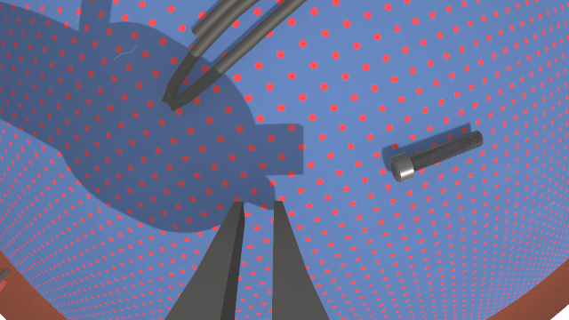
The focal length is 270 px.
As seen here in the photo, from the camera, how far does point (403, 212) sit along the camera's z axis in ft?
0.441

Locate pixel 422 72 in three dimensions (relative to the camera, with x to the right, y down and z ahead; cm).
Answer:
(6.0, -3.8, 10.4)

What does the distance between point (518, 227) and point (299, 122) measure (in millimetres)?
185

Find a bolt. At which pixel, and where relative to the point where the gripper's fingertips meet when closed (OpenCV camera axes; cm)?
(432,156), offset (7.8, -2.5, -1.1)

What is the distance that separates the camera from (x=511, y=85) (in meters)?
0.106

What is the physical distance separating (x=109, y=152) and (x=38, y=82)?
0.058m

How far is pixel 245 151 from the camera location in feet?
0.385

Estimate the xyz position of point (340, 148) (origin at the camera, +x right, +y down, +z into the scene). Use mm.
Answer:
(24, -5, 118)

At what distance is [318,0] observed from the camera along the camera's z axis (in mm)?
92

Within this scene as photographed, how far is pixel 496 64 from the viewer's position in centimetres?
10.2

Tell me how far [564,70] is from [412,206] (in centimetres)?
13.8

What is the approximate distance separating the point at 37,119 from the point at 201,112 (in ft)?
0.326

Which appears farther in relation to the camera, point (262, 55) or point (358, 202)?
point (358, 202)

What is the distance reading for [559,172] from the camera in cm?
13.1

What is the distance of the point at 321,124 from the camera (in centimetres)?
11.3

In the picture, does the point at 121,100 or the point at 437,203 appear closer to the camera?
the point at 121,100

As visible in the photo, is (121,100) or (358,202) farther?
(358,202)

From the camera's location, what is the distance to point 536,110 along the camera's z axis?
0.366 ft
